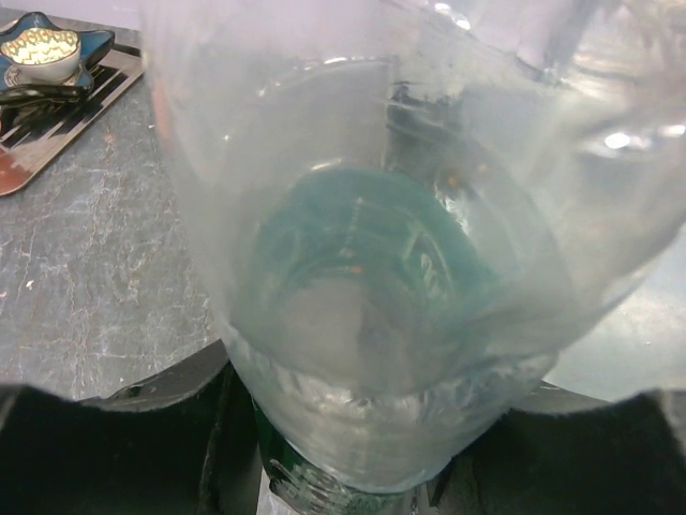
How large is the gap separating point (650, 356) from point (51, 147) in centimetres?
78.1

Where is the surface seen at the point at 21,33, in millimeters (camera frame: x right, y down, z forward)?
(-475, -327, 605)

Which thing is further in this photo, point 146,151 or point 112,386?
point 146,151

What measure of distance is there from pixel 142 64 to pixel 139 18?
0.132 metres

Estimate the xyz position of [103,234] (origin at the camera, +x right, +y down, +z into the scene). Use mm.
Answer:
(-285, -28, 483)

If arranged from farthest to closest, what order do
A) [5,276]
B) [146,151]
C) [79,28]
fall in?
[79,28] > [146,151] > [5,276]

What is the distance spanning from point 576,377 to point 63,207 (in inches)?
24.34

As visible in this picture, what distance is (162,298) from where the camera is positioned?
1.468 ft

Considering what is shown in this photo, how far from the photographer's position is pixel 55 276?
448 mm

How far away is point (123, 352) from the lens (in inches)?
16.19

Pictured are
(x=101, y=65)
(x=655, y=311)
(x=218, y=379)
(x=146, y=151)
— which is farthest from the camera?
(x=101, y=65)

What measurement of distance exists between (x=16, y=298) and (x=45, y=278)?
0.104ft

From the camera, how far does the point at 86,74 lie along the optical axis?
0.600 meters

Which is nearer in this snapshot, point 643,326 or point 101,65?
point 643,326

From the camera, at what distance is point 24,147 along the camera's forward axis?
0.540m

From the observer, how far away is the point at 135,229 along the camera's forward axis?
0.492 meters

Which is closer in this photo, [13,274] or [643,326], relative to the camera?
[13,274]

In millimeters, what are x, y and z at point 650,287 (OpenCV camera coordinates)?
(384, 36, 530)

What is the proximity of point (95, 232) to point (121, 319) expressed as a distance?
123mm

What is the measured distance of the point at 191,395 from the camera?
2.85 inches

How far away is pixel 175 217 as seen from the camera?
1.667 feet

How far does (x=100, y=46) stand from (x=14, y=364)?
48.4 centimetres

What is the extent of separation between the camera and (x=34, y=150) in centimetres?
53.8
